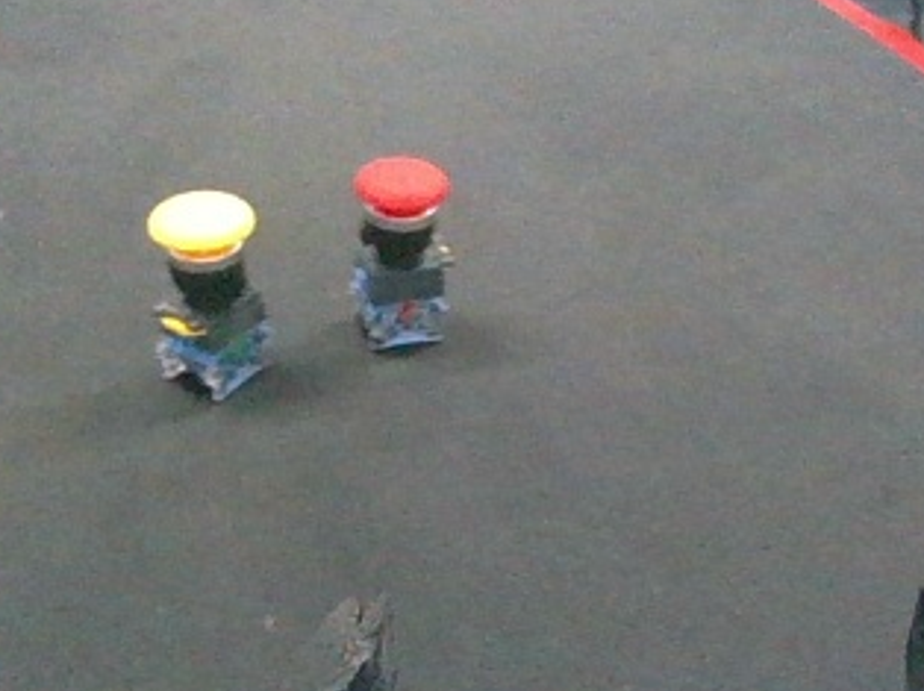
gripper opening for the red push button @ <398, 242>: 4 cm
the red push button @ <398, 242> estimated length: 8 cm
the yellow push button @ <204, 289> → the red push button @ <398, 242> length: 8 cm
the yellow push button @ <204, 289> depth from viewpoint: 46 cm
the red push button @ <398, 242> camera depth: 50 cm
